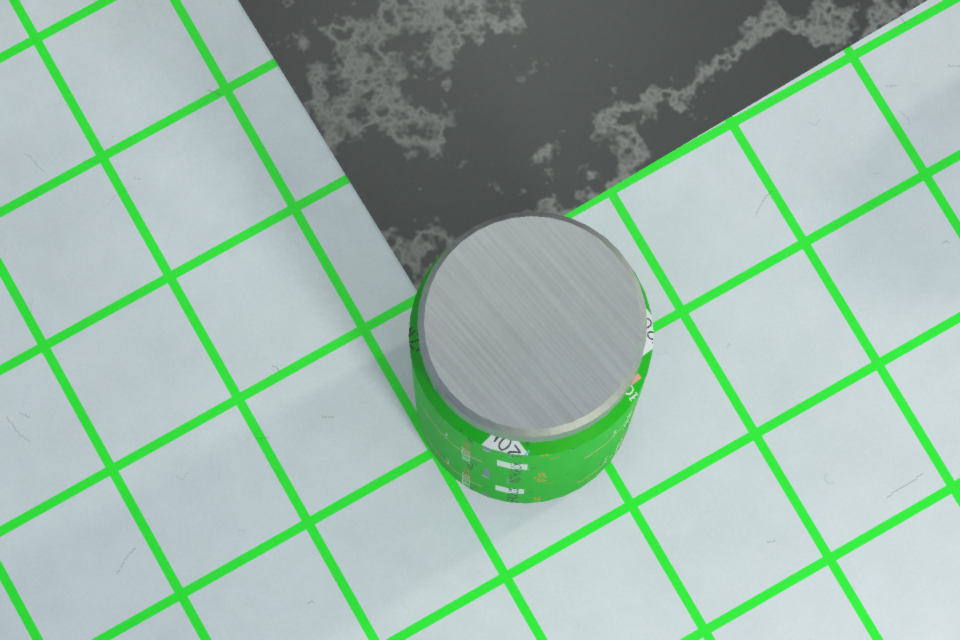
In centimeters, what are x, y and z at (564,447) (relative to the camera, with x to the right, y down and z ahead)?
(2.6, 3.9, 87.3)

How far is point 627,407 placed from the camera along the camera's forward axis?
0.876m

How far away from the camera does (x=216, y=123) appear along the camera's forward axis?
1.016m

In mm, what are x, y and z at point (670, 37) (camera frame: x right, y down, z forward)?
(69, -102, 1022)

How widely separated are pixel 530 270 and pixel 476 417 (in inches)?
1.89

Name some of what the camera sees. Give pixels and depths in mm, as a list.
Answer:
- jar [528, 355]: 859 mm

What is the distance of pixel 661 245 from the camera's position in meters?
1.008

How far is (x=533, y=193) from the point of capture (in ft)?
3.316

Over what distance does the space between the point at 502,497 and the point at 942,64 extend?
225 mm

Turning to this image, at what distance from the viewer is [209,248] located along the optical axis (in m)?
1.007

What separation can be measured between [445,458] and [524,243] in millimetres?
119

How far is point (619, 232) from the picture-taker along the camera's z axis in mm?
1008

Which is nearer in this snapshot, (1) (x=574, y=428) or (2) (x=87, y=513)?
(1) (x=574, y=428)

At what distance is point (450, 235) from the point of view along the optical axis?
1008 millimetres

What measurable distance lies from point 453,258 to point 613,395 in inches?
2.53

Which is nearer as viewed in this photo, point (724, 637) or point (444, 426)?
point (444, 426)

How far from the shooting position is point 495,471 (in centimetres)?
91.8
